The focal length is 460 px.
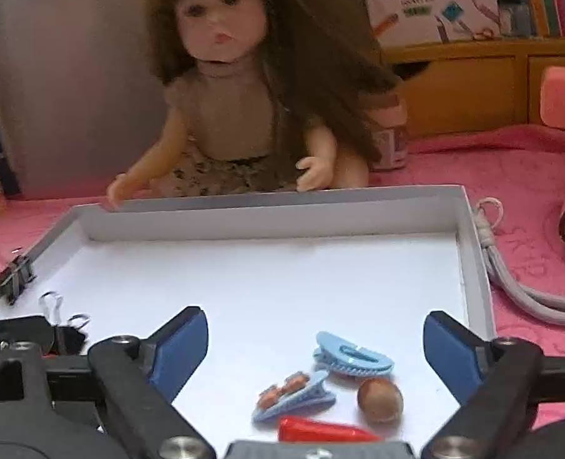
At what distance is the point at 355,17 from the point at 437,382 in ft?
0.855

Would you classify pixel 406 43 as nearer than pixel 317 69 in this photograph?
No

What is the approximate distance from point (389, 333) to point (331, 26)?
0.216 meters

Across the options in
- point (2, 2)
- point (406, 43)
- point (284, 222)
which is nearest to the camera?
point (284, 222)

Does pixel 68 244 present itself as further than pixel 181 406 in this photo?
Yes

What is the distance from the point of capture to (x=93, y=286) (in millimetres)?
316

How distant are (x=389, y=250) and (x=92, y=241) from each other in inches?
9.49

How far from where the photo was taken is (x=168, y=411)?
0.224 ft

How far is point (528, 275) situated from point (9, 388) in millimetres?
258

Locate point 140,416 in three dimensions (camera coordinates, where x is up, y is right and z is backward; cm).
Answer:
(-2.9, -2.2, -6.7)

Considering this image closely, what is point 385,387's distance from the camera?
18.5 centimetres

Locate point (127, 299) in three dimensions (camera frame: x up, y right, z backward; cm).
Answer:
(-4.7, -10.4, -29.8)

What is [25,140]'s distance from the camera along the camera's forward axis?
0.479 meters

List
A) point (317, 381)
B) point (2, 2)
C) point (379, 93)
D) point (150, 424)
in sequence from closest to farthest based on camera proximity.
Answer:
point (150, 424), point (317, 381), point (379, 93), point (2, 2)

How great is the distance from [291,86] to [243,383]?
21.2 cm

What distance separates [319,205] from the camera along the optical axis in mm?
304

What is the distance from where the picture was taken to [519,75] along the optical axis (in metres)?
0.361

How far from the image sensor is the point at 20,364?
0.080 meters

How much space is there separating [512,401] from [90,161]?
1.618 feet

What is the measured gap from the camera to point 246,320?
0.863ft

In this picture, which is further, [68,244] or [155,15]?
[68,244]

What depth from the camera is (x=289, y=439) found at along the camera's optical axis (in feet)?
0.610

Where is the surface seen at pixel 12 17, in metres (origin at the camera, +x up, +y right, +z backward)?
(0.230, -0.309, -0.420)
